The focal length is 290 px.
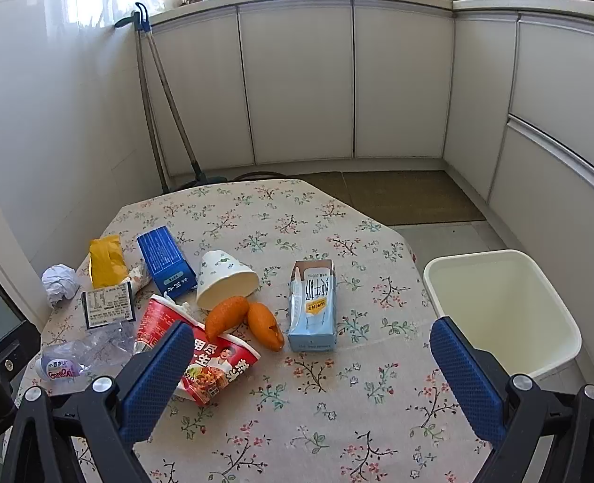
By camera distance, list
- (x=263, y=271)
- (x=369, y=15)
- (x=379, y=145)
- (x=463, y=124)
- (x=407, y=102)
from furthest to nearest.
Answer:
(x=379, y=145), (x=407, y=102), (x=463, y=124), (x=369, y=15), (x=263, y=271)

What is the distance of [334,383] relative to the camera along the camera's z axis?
28.1 centimetres

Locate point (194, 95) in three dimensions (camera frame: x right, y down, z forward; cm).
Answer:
(-39.5, -55.0, 95.3)

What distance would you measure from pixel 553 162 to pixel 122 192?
1243 mm

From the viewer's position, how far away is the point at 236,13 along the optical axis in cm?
76.8

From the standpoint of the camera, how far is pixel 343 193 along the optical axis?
1083mm

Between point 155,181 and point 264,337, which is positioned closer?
point 264,337

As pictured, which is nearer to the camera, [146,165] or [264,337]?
[264,337]

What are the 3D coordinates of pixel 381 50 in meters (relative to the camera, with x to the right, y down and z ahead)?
(0.297, -0.693, 0.854)

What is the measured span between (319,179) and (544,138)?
869 millimetres

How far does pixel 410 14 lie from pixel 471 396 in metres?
1.161

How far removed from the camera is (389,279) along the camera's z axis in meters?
0.387

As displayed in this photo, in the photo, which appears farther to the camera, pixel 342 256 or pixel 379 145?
pixel 379 145

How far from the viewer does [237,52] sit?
33.96 inches

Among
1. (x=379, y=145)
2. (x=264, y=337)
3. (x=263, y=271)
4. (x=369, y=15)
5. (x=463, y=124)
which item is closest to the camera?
(x=264, y=337)

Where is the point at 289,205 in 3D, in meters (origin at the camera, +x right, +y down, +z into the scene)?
(-0.014, -0.067, 0.549)

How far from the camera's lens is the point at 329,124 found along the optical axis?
1.047m

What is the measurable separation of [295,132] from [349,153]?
0.238 metres

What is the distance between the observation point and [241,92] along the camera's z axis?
96.1cm

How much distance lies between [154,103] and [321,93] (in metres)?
0.655

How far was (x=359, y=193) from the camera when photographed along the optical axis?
1.081 meters

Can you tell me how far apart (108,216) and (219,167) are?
53.3 cm

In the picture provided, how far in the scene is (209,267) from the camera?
0.387 meters
